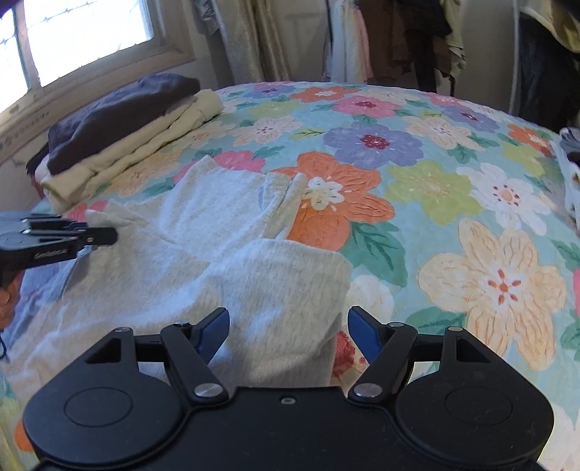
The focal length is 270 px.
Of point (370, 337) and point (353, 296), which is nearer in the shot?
point (370, 337)

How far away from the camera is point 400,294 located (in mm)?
206

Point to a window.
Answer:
(83, 32)

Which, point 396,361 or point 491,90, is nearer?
point 396,361

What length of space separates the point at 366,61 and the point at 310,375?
1118 mm

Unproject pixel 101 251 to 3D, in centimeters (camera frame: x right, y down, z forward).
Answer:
(-20.0, 0.0, 24.1)

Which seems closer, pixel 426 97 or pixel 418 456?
pixel 418 456

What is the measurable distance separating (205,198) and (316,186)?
14.0cm

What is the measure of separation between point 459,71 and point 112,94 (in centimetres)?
118.1

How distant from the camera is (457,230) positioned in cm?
24.2

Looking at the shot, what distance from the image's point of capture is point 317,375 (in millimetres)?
130

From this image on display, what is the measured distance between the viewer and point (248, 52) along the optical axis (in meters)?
1.057

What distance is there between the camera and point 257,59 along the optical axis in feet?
3.595

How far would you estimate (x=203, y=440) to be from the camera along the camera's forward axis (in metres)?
0.041

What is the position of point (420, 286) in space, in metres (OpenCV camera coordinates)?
(0.112, 0.029, 0.207)

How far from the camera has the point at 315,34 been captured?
1130 millimetres

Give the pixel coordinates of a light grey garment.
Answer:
(203, 253)

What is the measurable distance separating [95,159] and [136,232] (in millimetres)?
332

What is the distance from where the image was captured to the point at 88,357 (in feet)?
0.205

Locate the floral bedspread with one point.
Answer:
(452,202)
